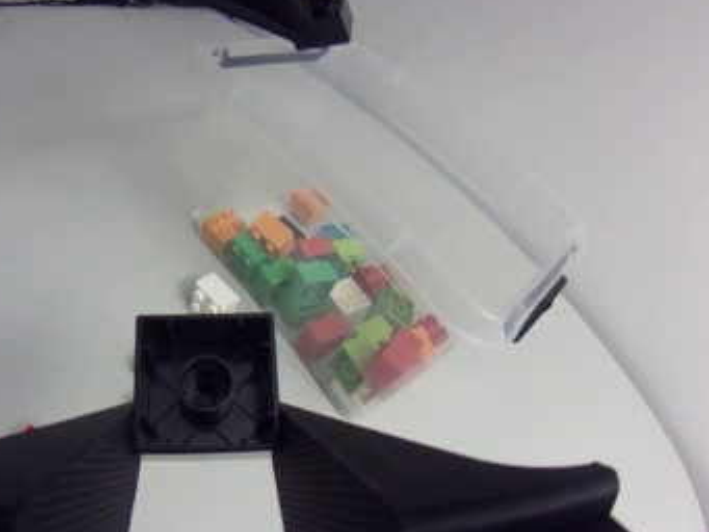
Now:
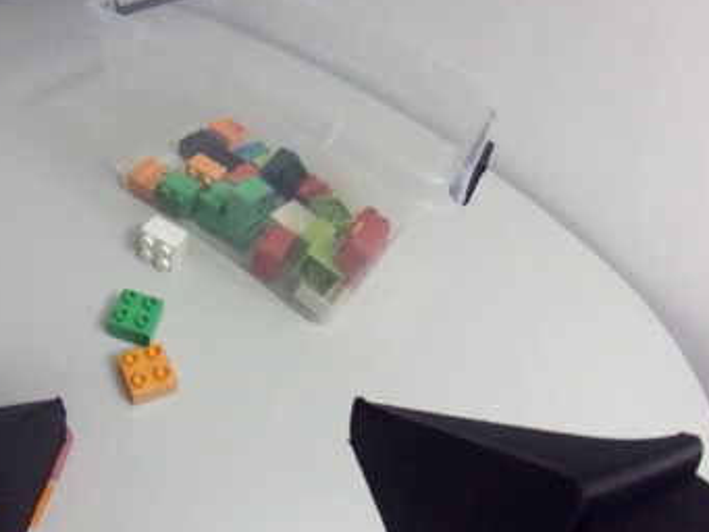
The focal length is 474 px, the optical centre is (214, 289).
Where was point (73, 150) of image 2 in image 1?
[159, 184]
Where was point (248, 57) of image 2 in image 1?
[349, 133]
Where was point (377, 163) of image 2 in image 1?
[433, 282]
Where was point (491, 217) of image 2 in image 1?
[551, 351]
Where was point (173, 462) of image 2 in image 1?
[160, 513]
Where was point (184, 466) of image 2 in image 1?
[168, 520]
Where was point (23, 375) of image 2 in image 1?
[46, 388]
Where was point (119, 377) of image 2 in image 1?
hidden
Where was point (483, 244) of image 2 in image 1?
[537, 375]
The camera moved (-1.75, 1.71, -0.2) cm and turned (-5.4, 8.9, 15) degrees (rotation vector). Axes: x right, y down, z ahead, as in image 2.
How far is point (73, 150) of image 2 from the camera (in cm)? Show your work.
Same point in image 1: (159, 184)
Lens distortion: too large to triangulate
Estimated depth ≈ 45.2 cm
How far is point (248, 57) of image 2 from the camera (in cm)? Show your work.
Same point in image 1: (349, 133)
Lens distortion: too large to triangulate
Estimated depth ≈ 41.8 cm
